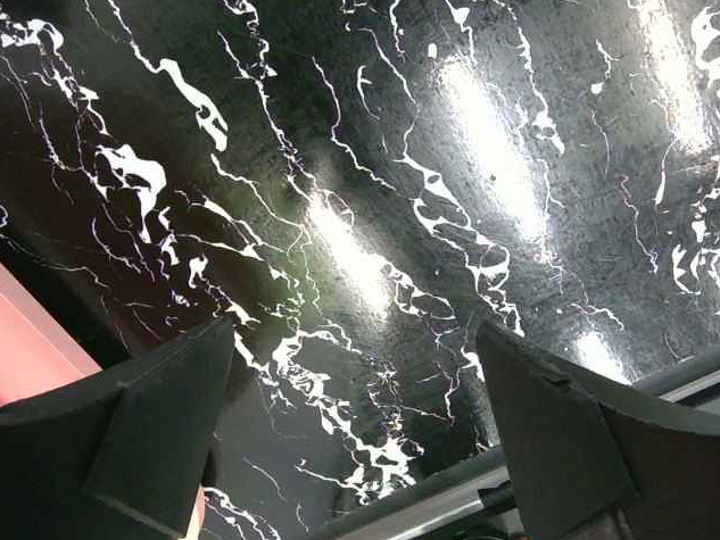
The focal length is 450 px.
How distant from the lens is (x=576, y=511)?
0.082 metres

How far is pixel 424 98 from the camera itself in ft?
0.774

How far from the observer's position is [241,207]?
257 mm

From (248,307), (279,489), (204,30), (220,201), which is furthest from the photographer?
(279,489)

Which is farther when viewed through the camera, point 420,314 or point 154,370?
point 420,314

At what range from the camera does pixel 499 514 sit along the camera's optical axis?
0.345 m

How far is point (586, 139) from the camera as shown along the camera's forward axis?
9.61 inches

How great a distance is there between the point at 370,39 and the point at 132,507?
22.2 cm

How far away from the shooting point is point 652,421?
0.067 meters

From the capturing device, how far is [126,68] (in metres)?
0.230

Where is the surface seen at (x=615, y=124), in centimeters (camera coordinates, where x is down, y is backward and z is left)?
(-8.0, -24.1, -14.0)

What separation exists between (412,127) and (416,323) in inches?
4.76

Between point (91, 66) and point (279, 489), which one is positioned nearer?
point (91, 66)

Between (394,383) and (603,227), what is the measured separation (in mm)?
165

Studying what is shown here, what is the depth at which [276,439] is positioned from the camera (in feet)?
1.056

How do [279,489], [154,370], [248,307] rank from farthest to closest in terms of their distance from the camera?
[279,489] → [248,307] → [154,370]

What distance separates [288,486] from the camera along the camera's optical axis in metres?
0.339

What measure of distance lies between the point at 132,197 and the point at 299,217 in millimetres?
97

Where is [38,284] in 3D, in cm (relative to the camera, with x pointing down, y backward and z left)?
(0.9, -27.4, 20.1)

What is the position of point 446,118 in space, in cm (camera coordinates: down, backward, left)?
(-8.2, -24.0, -4.7)

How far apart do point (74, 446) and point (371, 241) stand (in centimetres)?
21.0

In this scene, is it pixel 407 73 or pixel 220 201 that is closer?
pixel 407 73

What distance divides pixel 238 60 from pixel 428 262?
0.501 feet
